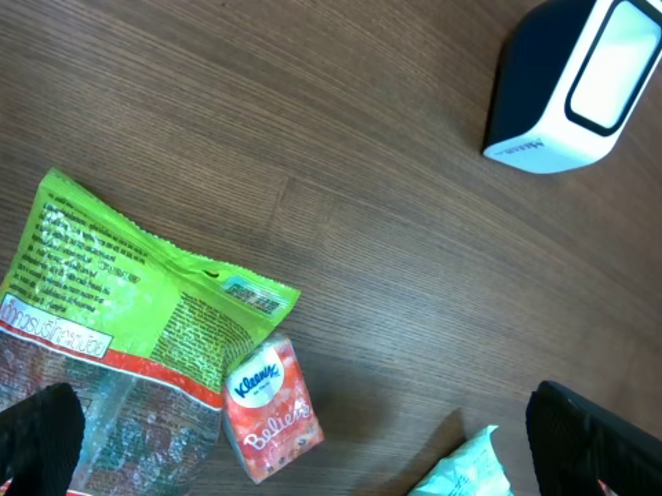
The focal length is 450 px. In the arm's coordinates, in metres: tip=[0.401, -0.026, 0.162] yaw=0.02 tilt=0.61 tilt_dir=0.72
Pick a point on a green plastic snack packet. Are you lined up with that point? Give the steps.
Green plastic snack packet: at (127, 317)
Spot straight below the gripper: (173, 298)
Gap right in the image: about -0.021 m
Gap up in the image: about -0.008 m
Image right, in the arm's axes = (cos(yaw), sin(yaw)) = (cos(0.02), sin(0.02)) = (1.000, 0.020)
Image up, in the arm's axes = (-sin(yaw), cos(yaw)) = (-0.020, 1.000)
Move = gap right * image right + gap up * image up = -0.021 * (1.000, 0.020) + (-0.008) * (-0.020, 1.000) = (-0.021, -0.008) m
Target = tip + move = (0.401, -0.026) + (-0.021, -0.008) = (0.380, -0.034) m
Distance to move = sqrt((-0.021)^2 + (-0.008)^2) = 0.022 m
Lined up (within 0.02 m)? 0.022 >= 0.02, so no
